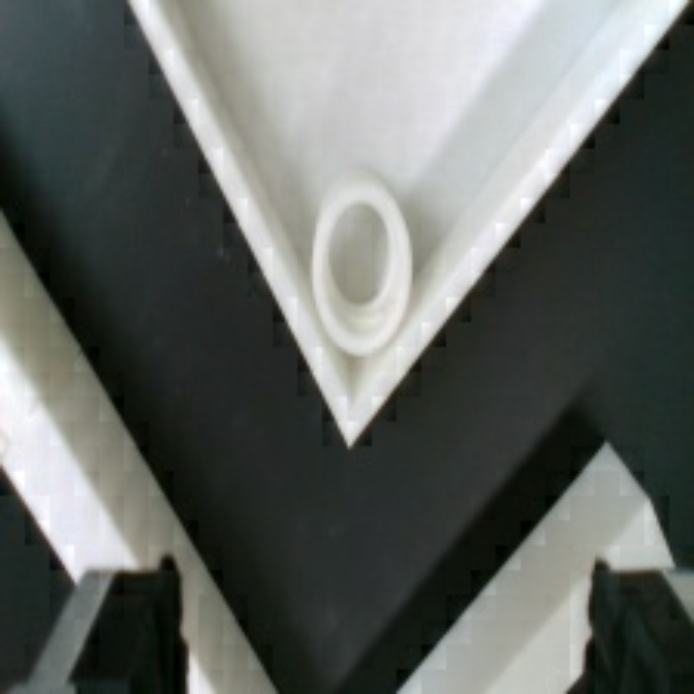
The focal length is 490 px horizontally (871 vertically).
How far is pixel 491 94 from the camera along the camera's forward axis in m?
0.175

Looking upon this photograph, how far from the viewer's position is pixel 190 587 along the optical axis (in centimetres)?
18.0

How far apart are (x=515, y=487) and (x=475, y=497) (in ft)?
0.055

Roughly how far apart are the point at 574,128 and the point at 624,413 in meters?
0.084

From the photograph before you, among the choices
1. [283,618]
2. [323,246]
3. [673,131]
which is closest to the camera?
[323,246]

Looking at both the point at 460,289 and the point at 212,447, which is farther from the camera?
the point at 212,447

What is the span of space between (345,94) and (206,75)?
48 millimetres

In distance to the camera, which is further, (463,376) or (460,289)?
(463,376)

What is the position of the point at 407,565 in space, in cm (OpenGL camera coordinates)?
(2.4, -5.4, -20.8)

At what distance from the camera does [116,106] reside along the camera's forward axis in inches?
6.84

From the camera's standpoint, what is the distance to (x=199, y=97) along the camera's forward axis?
0.486 ft

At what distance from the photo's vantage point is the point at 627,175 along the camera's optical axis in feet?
0.604

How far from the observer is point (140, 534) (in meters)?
0.173

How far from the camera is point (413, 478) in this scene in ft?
0.661

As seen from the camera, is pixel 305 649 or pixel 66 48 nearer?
pixel 66 48

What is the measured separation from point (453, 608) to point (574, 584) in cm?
5.2

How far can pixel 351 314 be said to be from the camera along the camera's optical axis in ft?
0.567

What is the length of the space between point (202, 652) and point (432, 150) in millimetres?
133

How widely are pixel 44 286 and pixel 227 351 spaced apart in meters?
0.068

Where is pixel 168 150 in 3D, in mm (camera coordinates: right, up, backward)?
(-66, 39, -177)

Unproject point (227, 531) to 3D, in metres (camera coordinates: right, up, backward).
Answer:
(-0.051, -0.044, -0.203)

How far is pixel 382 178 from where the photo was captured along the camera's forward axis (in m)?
0.179

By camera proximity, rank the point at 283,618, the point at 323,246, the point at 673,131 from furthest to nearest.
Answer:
the point at 283,618 > the point at 673,131 > the point at 323,246
